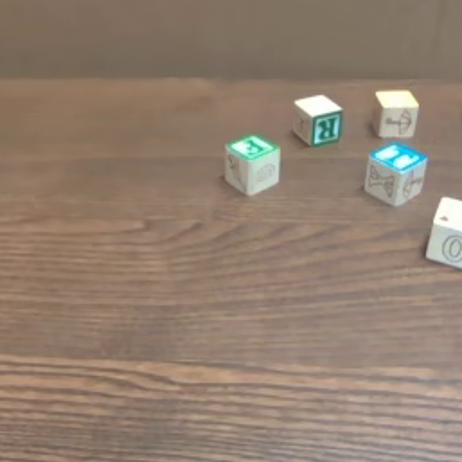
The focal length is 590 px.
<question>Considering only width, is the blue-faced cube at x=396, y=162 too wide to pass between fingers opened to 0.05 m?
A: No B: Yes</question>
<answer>A</answer>
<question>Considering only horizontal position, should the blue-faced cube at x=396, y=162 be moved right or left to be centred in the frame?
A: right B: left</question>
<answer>B</answer>
